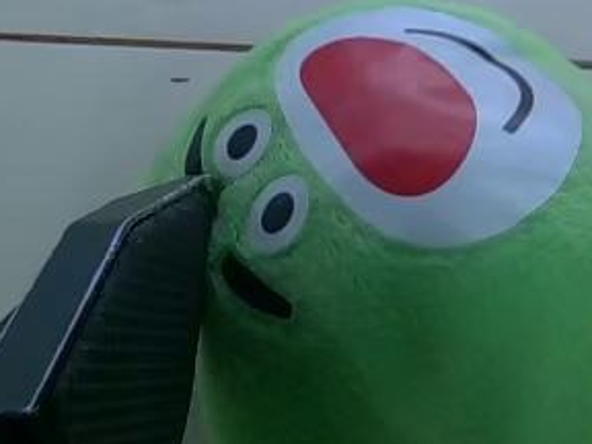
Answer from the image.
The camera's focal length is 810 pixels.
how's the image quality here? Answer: Dim and a bit soft
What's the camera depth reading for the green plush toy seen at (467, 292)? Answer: Close to 8.4 centimetres.
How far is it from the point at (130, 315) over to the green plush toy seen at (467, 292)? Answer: 3.4 centimetres or so.
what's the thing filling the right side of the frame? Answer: It's a green plush toy with a cartoon face.
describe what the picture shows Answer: A dark gripper finger is up against a green plush toy whose face has a big red nose on a white patch, with a pale surface behind it.
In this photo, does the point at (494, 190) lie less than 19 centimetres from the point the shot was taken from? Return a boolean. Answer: true
